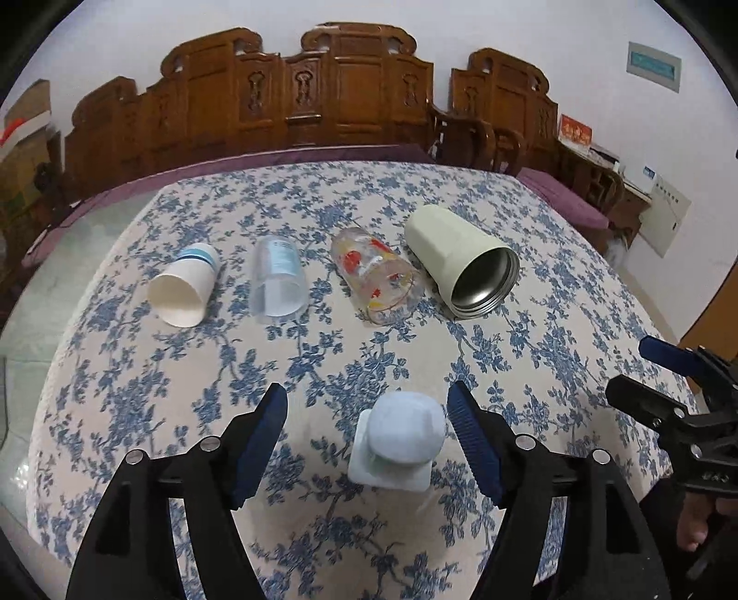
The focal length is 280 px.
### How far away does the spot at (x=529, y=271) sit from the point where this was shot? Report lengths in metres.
0.375 metres

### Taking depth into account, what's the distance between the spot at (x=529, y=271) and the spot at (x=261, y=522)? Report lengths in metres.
0.445 metres

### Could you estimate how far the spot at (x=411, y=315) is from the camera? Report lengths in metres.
0.299 metres

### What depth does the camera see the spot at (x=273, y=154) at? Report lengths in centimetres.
101.0 centimetres

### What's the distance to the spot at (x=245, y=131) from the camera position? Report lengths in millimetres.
1002 millimetres

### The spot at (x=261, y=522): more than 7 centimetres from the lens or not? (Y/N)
Y

